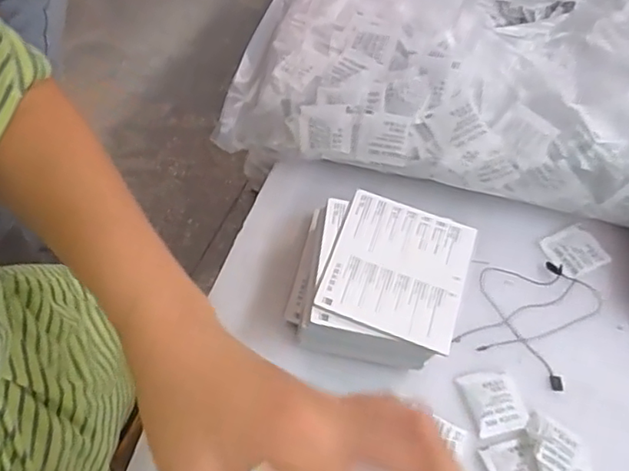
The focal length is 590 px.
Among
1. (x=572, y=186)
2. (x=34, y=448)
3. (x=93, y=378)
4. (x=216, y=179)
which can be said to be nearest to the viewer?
(x=34, y=448)

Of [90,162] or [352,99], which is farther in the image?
[352,99]

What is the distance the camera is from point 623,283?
1.647 feet

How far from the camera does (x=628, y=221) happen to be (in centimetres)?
50.5

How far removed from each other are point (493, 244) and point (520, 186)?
0.05m

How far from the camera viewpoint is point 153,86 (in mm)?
1629

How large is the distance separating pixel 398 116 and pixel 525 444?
0.821 feet

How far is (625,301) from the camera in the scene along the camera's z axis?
0.49 meters

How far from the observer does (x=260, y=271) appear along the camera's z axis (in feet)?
1.56

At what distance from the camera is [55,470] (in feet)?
1.05

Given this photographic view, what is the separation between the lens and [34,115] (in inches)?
12.59

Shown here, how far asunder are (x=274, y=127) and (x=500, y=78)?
0.19 meters

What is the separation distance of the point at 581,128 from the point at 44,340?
0.41 m

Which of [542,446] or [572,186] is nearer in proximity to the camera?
[542,446]

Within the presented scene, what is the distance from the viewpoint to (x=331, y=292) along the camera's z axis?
1.331 feet

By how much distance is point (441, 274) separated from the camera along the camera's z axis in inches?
16.63

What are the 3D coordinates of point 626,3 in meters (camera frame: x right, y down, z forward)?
(0.289, -0.219, 0.565)

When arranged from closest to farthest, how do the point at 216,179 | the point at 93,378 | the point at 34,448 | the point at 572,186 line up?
the point at 34,448 → the point at 93,378 → the point at 572,186 → the point at 216,179

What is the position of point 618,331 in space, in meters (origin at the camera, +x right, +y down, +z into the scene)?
(0.229, 0.070, 0.484)

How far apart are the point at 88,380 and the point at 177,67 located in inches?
56.64

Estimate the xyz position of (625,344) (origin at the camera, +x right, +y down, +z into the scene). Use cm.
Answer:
(23.1, 7.9, 47.9)

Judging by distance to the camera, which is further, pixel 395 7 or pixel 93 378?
pixel 395 7

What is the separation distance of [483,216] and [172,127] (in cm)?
118.1
